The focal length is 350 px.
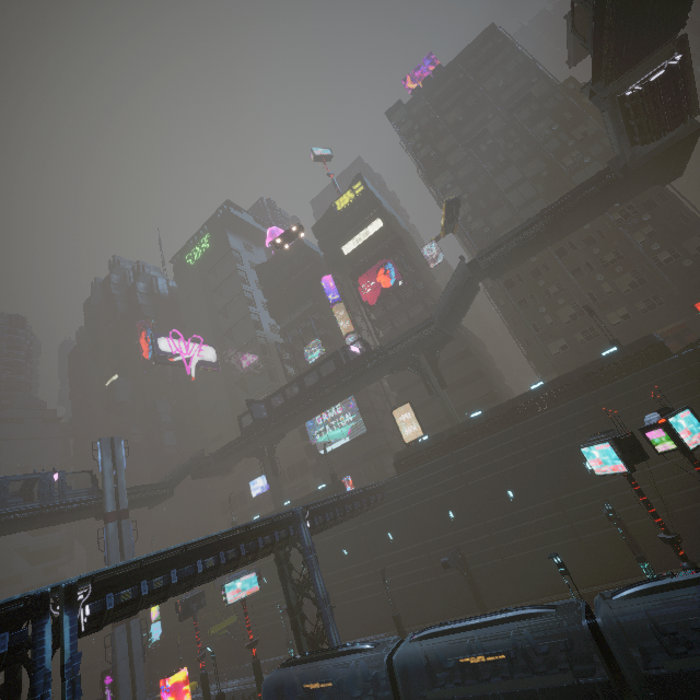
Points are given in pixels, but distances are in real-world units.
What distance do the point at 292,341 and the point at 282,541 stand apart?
40.8 metres

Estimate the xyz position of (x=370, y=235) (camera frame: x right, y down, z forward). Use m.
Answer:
(3.09, -17.43, 53.38)

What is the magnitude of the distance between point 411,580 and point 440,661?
18.4 metres

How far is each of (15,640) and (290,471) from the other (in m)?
50.3

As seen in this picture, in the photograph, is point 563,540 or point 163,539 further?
point 163,539

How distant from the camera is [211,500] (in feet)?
245

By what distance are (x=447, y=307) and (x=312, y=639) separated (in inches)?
1130

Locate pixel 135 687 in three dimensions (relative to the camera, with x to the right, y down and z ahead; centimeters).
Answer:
(-1886, 2961, 3072)

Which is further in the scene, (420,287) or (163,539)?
(163,539)

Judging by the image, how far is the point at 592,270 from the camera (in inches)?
1446

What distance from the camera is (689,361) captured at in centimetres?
2412

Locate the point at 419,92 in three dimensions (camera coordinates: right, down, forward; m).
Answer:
(10.72, -39.76, 54.03)

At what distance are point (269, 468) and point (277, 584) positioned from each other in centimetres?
1330

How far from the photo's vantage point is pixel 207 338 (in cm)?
7938

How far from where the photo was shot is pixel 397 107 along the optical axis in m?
53.9

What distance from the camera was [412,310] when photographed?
4931cm

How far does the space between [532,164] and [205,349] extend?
2584 inches

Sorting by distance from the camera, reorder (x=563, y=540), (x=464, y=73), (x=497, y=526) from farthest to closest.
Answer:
(x=464, y=73), (x=497, y=526), (x=563, y=540)

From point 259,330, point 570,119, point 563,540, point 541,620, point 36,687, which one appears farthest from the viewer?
point 259,330

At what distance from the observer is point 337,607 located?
35219mm

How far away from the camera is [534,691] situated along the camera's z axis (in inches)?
544

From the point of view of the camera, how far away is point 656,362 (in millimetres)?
25375

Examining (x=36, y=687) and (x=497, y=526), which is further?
(x=497, y=526)
